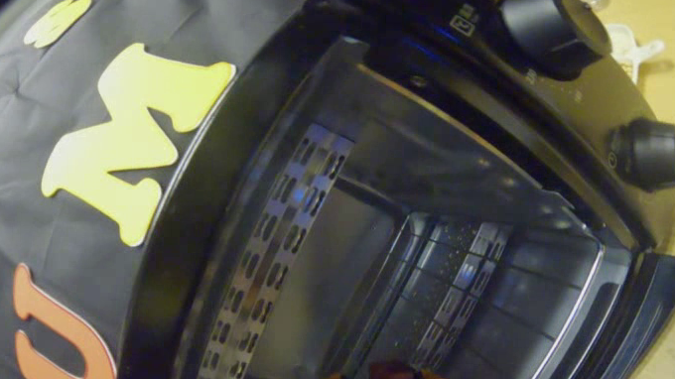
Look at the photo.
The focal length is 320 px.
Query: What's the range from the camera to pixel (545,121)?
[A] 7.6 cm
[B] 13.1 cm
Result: A
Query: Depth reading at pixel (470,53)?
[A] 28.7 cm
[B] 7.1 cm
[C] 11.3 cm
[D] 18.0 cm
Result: B
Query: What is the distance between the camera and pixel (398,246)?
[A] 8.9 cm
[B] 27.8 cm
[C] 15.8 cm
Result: B
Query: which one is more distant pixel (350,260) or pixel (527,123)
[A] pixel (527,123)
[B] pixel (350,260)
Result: B
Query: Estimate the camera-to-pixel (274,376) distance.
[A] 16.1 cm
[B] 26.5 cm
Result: B
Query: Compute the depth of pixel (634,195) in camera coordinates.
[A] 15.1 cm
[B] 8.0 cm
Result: B
